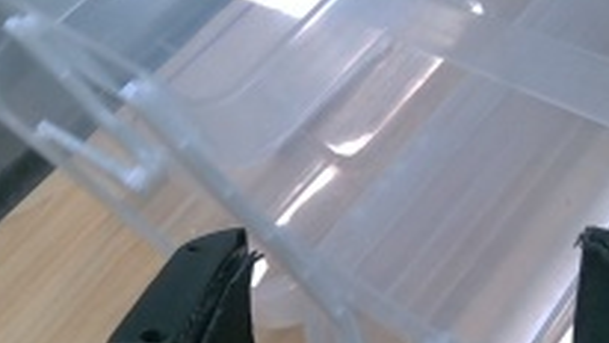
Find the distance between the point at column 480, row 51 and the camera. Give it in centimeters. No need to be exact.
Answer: about 39 cm
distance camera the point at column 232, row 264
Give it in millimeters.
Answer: about 94 mm
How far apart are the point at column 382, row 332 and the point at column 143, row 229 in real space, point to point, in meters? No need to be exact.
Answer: about 0.16 m
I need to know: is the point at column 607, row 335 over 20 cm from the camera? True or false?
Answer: false
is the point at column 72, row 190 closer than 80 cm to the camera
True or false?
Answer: true
